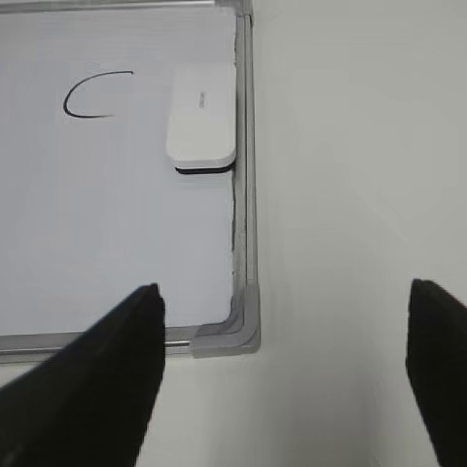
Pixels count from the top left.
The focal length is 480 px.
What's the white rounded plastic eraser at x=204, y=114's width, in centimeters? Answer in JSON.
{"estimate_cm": 6.0}
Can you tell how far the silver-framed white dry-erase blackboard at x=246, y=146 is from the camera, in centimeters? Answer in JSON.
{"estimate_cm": 44.7}
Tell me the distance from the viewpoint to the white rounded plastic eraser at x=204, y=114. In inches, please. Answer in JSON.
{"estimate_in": 17.1}
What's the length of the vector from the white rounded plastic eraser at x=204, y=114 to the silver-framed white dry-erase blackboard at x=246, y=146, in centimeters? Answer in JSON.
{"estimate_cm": 4.8}
